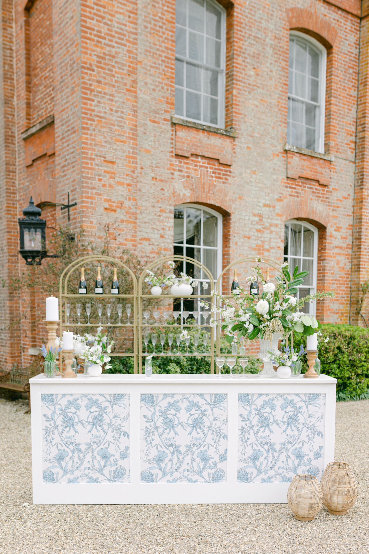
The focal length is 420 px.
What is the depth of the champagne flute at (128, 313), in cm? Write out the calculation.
Edges: (128, 303), (128, 324)
True size ≈ 27.0 cm
Apparent size = 324 - 303 = 21 px
Distance from the camera = focal length × true size / apparent size = 420 × 27.0 / 21 = 540.0 cm
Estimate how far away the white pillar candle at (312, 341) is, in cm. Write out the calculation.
Edges: (314, 332), (314, 350)
True size ≈ 14.9 cm
Apparent size = 350 - 332 = 18 px
Distance from the camera = focal length × true size / apparent size = 420 × 14.9 / 18 = 347.7 cm
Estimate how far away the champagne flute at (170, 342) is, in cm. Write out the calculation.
Edges: (170, 333), (170, 353)
True size ≈ 21.0 cm
Apparent size = 353 - 333 = 20 px
Distance from the camera = focal length × true size / apparent size = 420 × 21.0 / 20 = 441.0 cm
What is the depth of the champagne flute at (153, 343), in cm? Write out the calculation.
Edges: (153, 333), (153, 354)
True size ≈ 21.7 cm
Apparent size = 354 - 333 = 21 px
Distance from the camera = focal length × true size / apparent size = 420 × 21.7 / 21 = 434.0 cm
